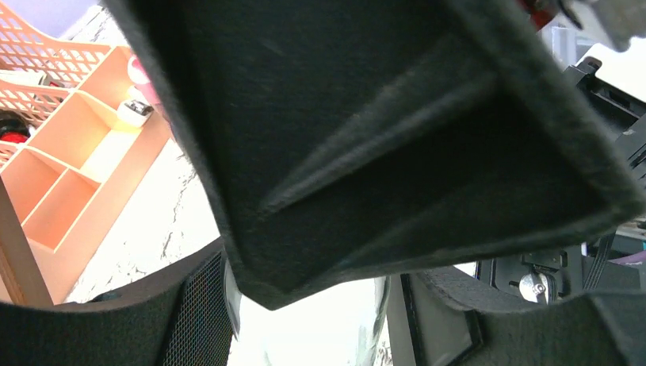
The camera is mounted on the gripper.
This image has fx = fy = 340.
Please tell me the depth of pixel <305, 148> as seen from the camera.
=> 5 centimetres
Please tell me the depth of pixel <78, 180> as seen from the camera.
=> 37 centimetres
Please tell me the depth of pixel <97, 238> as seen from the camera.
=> 37 centimetres
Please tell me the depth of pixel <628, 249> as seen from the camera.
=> 30 centimetres
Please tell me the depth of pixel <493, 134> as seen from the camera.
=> 5 centimetres
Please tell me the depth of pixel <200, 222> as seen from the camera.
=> 37 centimetres
